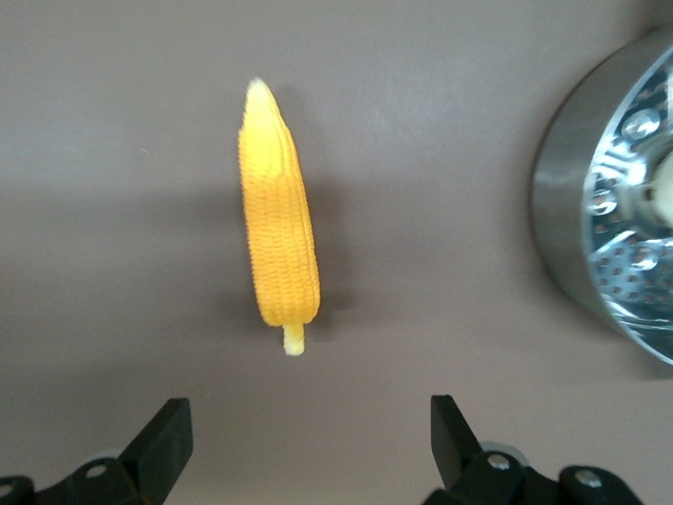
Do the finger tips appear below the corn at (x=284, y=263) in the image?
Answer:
Yes.
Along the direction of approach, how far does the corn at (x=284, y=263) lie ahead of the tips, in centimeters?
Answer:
13.7 centimeters.
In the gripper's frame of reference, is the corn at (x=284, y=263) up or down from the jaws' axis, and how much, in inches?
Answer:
Up 1.5 inches.
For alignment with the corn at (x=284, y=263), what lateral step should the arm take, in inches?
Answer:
Left 1.1 inches.
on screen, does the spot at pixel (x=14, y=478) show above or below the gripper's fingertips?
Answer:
Below.
